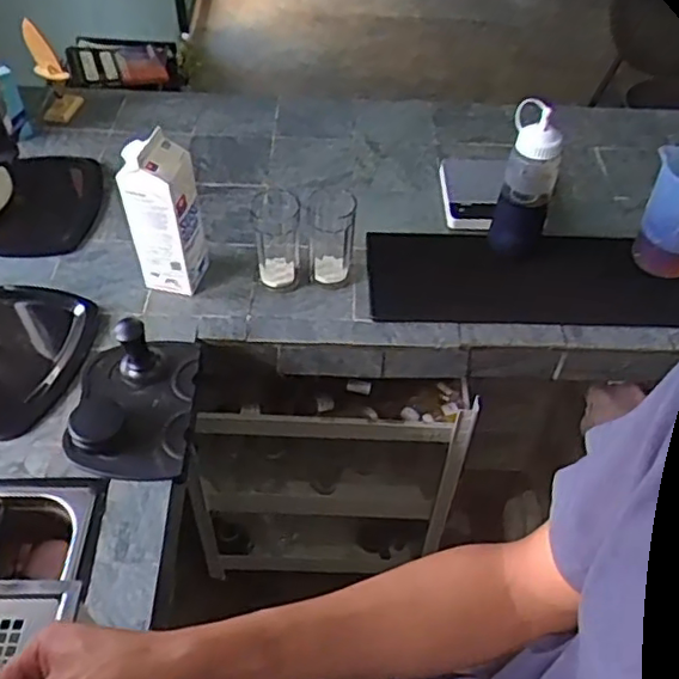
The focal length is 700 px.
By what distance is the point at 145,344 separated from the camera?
2.988ft

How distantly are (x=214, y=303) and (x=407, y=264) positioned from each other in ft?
0.992

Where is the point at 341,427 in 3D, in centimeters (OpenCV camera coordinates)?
(0.3, 14.4, 113.9)

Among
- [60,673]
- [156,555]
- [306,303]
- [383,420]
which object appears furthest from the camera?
[383,420]

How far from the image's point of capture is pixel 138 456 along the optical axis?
2.785ft

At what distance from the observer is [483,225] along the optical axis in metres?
1.096

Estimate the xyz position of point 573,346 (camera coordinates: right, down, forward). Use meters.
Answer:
(0.323, 0.009, 0.964)

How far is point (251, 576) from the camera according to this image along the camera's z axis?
1525 millimetres

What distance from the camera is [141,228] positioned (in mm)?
918

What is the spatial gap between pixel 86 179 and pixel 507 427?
108.5 centimetres

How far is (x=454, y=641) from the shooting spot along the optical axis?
505mm

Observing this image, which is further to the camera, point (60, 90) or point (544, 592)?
point (60, 90)

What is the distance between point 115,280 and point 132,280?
2.7cm

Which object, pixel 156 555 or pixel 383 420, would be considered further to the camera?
pixel 383 420

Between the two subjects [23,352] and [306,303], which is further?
[23,352]

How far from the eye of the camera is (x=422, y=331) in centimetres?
97.3

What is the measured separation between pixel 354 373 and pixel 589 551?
0.597 m

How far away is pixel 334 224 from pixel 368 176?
0.961ft

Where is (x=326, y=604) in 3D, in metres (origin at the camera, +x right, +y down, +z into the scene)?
(-0.009, 0.188, 0.495)

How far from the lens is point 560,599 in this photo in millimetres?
486

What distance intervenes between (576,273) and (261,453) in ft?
2.086

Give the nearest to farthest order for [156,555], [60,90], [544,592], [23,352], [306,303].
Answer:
[544,592], [156,555], [306,303], [60,90], [23,352]

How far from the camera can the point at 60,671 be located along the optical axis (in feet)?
1.443
